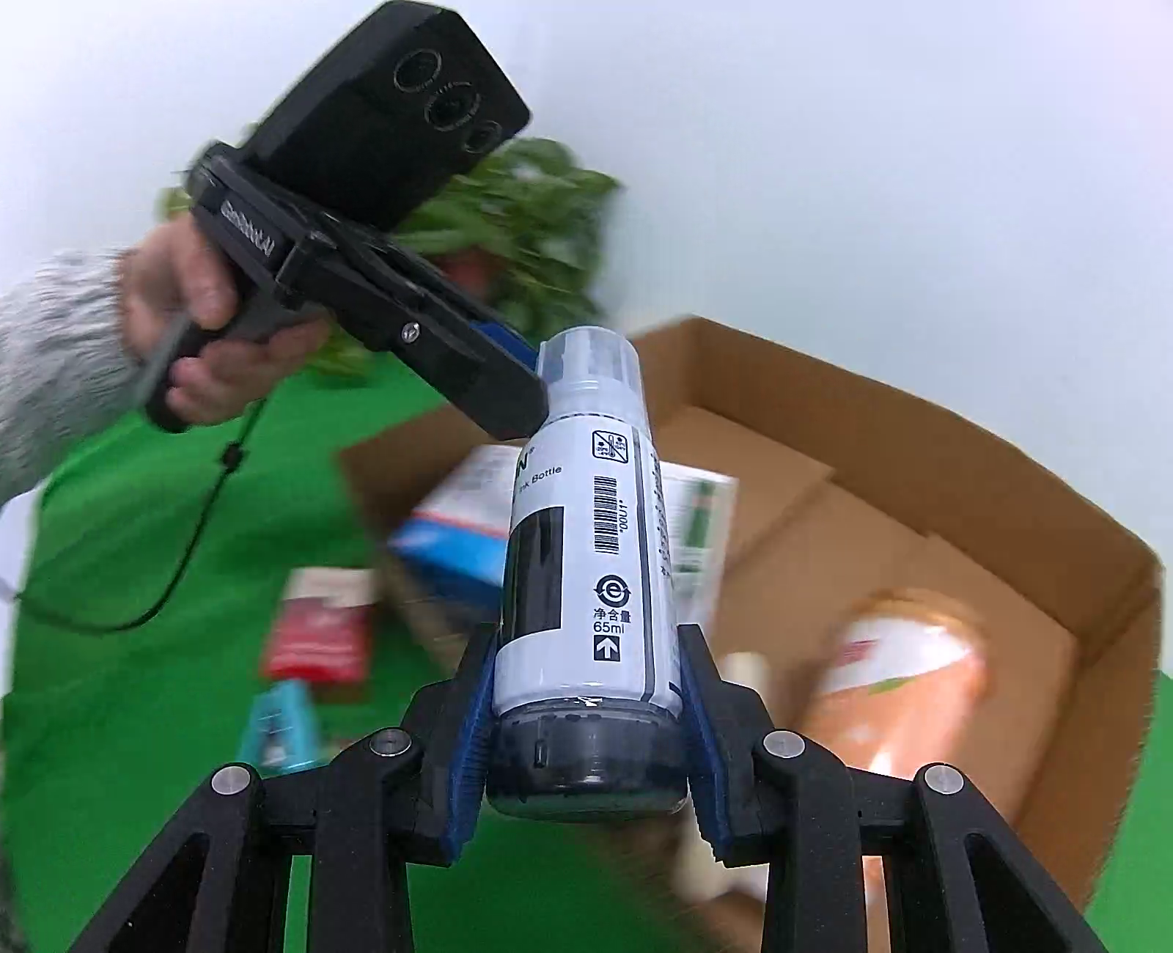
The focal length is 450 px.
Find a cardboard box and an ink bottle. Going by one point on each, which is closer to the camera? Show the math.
Cardboard box: pixel (916, 499), depth ~ 33.1 cm
Ink bottle: pixel (586, 572), depth ~ 10.3 cm
Depths: 10.3 < 33.1
Answer: ink bottle
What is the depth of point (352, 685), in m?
0.191
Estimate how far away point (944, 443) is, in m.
0.297
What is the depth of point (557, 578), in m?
0.102
